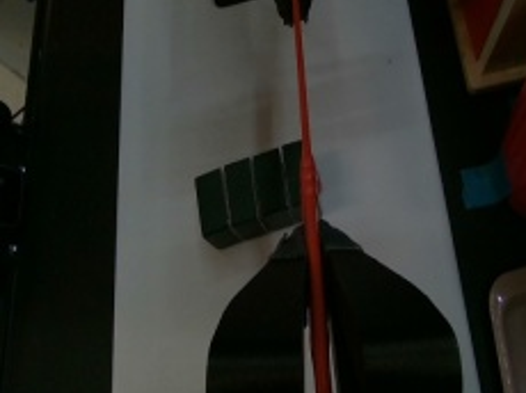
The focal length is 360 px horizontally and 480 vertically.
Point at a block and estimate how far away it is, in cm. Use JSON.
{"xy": [213, 218], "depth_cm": 26.7}
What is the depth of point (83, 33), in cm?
38.8
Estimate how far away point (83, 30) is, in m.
0.388
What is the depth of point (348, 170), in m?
0.296
